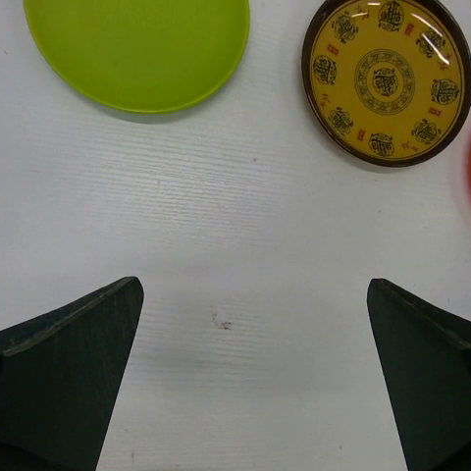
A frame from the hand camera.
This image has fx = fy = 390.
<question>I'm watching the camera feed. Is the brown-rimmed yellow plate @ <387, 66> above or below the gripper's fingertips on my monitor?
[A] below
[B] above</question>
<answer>[B] above</answer>
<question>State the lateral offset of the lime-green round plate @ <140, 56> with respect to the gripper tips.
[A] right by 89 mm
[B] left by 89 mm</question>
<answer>[B] left by 89 mm</answer>
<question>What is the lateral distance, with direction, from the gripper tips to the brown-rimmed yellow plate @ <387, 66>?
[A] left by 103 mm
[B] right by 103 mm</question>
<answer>[B] right by 103 mm</answer>
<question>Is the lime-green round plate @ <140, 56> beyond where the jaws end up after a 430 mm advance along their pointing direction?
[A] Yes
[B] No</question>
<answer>[B] No</answer>
